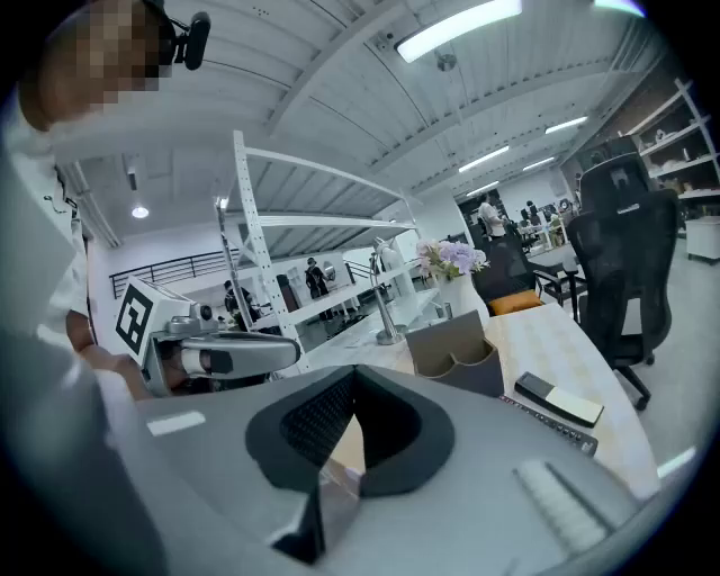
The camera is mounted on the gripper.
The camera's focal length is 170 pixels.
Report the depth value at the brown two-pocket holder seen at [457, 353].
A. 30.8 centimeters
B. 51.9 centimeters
A. 30.8 centimeters
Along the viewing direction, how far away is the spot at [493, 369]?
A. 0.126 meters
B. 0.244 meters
B. 0.244 meters
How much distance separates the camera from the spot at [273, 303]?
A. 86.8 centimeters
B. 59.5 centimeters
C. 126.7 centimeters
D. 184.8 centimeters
B. 59.5 centimeters
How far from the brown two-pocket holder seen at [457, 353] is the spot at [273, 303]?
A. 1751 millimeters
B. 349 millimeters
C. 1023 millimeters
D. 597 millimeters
D. 597 millimeters
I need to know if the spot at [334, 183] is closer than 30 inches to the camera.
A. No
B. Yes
A. No
